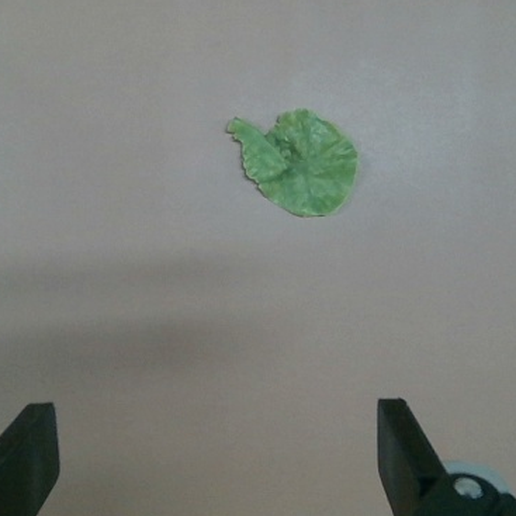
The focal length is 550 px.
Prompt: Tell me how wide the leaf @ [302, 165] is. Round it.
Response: 12 cm

